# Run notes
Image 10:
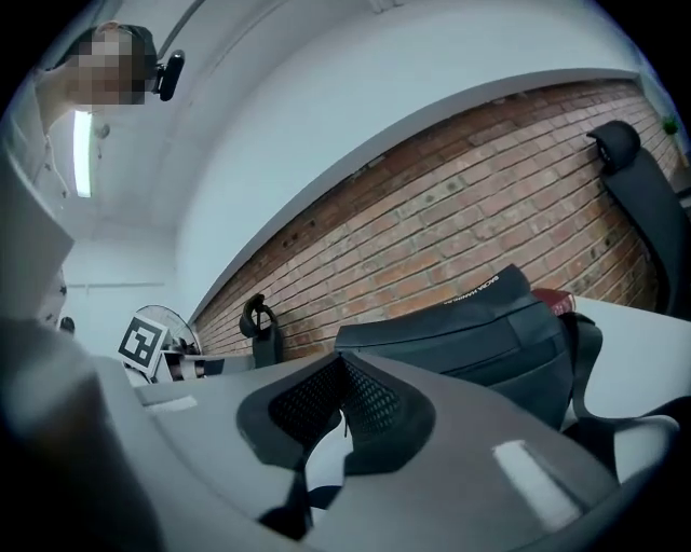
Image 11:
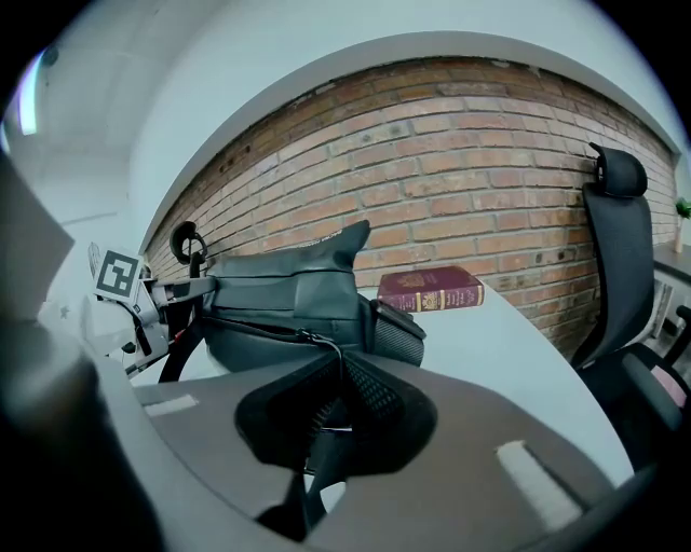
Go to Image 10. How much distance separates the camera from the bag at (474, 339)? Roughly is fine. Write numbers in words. fourteen centimetres
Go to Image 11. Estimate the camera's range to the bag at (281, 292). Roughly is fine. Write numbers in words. fifteen centimetres
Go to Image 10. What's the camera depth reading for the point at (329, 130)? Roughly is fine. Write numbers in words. forty-eight centimetres
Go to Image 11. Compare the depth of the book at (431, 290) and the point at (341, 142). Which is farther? the point at (341, 142)
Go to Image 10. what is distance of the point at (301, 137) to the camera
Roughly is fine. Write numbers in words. fifty-five centimetres
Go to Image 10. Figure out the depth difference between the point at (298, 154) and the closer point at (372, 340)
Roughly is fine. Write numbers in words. thirty-two centimetres
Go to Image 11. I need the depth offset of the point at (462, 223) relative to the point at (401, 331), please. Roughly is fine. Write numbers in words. twenty-six centimetres
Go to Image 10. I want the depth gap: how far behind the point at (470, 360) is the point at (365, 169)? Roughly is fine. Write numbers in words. forty-four centimetres
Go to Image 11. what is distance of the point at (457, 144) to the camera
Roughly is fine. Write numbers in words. thirty-one centimetres
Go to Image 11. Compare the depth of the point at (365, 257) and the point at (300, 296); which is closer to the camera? the point at (300, 296)
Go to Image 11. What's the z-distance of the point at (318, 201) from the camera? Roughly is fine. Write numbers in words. forty-eight centimetres
